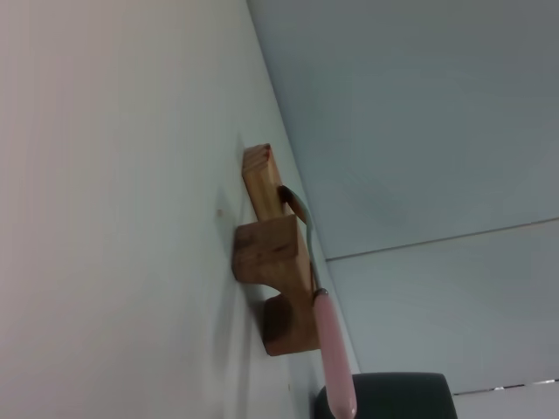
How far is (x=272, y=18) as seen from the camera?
1.543ft

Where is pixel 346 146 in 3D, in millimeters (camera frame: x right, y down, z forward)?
(76, -68, 554)

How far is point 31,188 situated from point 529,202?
0.601 meters

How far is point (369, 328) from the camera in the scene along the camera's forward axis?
76.6cm

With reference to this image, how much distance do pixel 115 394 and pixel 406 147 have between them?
48.4 centimetres

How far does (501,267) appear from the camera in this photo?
0.673 meters

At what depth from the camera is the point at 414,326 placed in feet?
2.496

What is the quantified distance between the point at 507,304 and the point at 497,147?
0.881ft

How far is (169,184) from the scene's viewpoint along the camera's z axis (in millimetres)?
173

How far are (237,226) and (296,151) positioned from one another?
0.324 metres

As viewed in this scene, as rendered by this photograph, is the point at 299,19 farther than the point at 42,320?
Yes

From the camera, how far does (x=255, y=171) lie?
10.97 inches

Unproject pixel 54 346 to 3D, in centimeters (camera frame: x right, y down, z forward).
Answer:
(-4.0, 2.5, 9.8)

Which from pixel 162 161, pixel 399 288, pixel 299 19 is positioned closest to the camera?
pixel 162 161

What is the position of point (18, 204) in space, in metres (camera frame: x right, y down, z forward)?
(-0.046, -0.001, 0.097)

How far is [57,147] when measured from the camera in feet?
0.371

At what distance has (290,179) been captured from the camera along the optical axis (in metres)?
0.490

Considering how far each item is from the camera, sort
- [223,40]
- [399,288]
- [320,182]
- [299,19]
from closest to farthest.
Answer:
[223,40] < [299,19] < [320,182] < [399,288]

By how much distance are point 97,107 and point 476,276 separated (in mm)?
637

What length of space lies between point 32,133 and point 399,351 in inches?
30.27

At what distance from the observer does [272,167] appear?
0.964 ft

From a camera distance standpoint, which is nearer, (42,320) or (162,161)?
(42,320)

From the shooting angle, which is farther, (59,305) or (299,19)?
(299,19)
